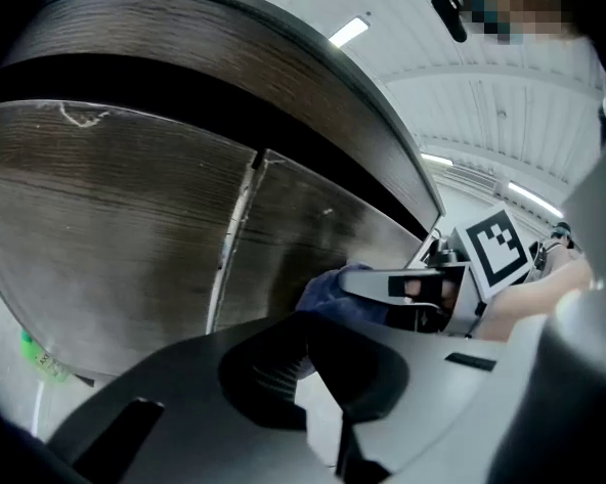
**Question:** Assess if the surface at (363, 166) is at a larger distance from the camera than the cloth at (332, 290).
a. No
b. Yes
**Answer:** a

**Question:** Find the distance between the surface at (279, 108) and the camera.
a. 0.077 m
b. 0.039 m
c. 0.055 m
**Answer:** a

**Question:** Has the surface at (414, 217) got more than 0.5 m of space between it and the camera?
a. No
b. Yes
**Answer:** a

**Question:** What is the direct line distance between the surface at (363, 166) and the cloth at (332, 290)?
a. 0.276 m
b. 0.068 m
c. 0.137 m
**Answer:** c

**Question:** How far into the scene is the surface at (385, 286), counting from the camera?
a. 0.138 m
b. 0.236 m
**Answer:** a

